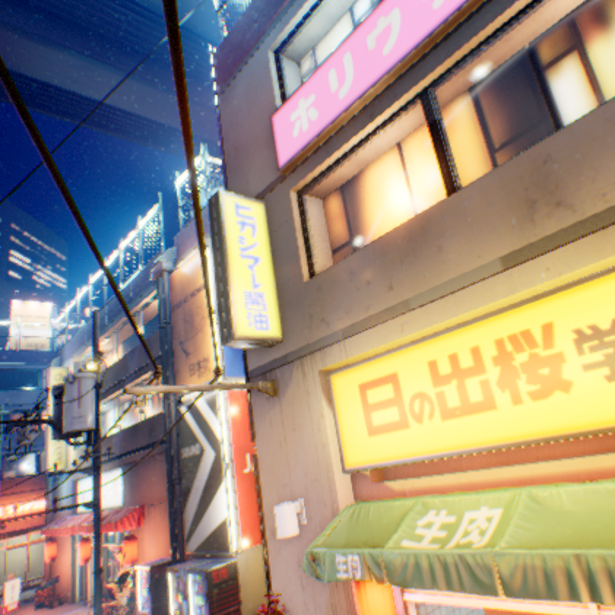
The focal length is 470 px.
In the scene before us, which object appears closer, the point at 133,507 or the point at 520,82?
the point at 520,82

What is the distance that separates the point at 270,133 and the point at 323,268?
106 inches

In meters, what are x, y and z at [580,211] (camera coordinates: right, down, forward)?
(2.55, -0.90, 4.08)

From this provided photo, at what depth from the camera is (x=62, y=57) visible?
2343 centimetres

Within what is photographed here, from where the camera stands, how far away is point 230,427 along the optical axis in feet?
45.7

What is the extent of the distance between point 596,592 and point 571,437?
133 cm

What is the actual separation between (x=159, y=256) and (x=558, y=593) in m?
17.7

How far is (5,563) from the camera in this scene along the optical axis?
35824 millimetres

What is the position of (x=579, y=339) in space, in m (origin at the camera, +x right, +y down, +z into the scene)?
(2.55, 0.30, 4.12)

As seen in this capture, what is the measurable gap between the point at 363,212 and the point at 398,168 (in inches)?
34.6

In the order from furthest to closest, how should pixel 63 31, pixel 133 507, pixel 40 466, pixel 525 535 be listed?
pixel 40 466, pixel 63 31, pixel 133 507, pixel 525 535

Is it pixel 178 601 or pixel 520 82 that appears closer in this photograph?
pixel 520 82

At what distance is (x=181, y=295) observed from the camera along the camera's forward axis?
16.5 m

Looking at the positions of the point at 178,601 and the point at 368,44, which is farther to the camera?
the point at 178,601

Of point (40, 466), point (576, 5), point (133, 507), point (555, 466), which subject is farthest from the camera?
point (40, 466)

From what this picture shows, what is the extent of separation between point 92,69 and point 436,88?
78.5 feet

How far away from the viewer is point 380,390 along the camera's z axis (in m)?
6.01

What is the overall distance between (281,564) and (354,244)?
4.95 meters

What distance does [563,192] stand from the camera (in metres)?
4.22

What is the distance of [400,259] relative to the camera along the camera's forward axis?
575 centimetres

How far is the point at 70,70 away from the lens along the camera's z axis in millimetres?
24200

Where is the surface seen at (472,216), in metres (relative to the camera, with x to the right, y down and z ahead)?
(1.84, -1.01, 4.98)

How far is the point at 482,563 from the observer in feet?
12.6
